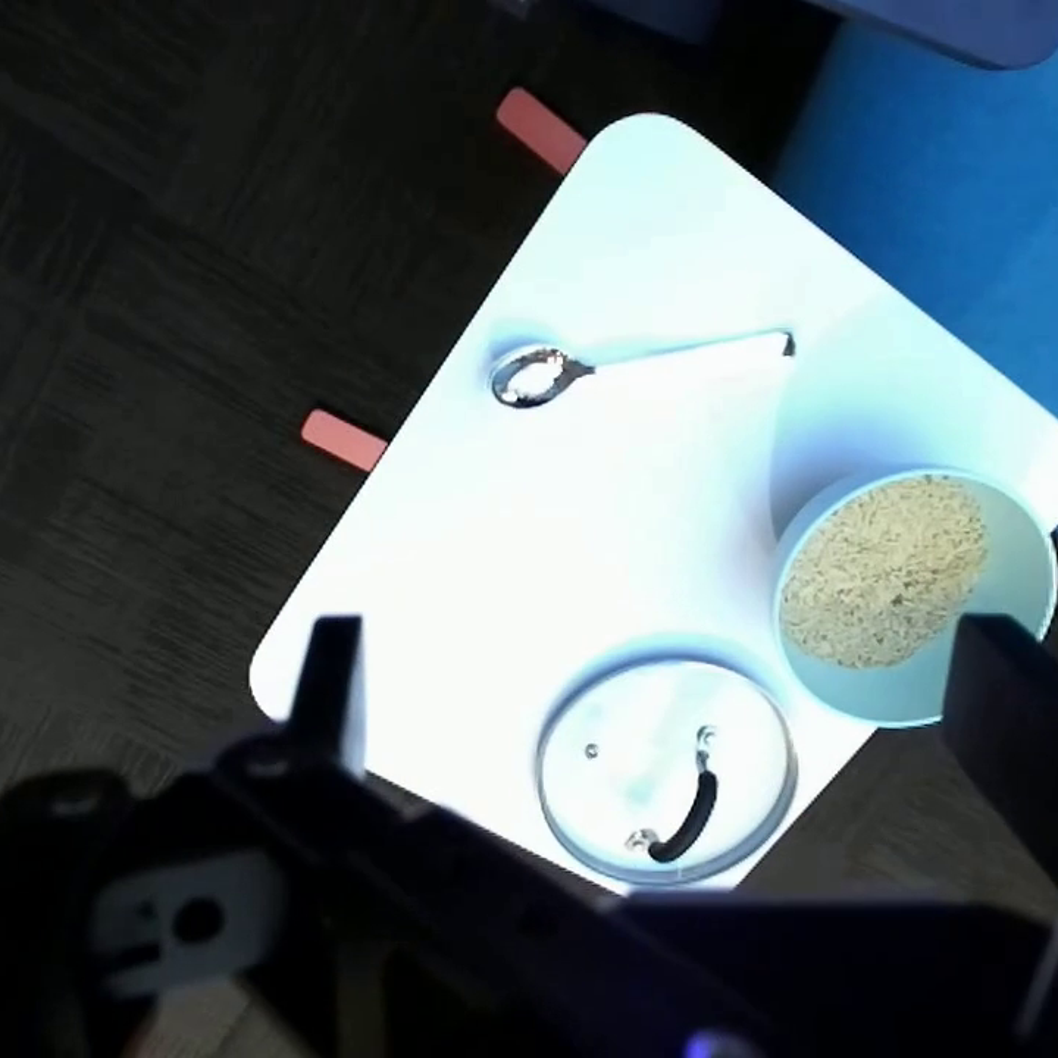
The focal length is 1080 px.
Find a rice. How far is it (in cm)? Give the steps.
Position in the image: (888, 563)
Edge pixels: (802, 649), (972, 496)
Apparent size = √((972 - 802)² + (649 - 496)²) = 229 px
Physical size ≈ 12.7 cm
Distance from the camera = focal length × physical size / apparent size = 1080 × 12.7 / 229 = 59.9 cm
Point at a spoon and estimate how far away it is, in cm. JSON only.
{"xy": [535, 372], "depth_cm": 58.5}
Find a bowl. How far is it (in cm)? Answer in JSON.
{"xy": [888, 695], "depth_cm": 62.8}
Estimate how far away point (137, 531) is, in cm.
128.1
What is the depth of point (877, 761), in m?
1.49
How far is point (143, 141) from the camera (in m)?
1.14
